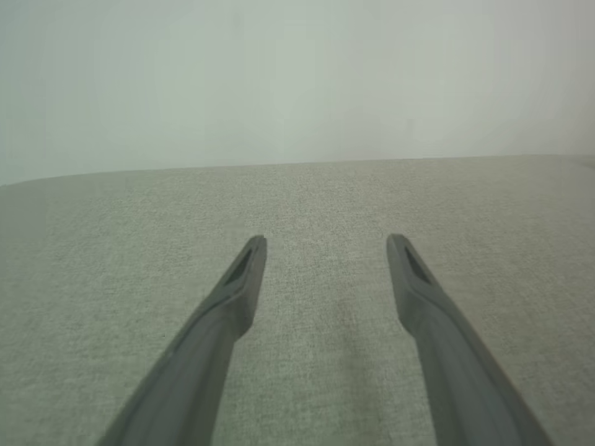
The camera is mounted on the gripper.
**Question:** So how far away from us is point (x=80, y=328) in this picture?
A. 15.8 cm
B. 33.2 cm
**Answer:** A. 15.8 cm

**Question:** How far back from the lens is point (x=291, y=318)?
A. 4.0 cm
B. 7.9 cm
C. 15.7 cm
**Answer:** C. 15.7 cm

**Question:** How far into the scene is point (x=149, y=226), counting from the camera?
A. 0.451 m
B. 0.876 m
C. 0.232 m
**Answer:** C. 0.232 m

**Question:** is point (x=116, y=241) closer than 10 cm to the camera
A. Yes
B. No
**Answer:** B. No

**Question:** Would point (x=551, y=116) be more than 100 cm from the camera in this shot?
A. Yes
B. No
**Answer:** B. No

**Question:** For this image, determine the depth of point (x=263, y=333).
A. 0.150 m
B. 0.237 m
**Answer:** A. 0.150 m

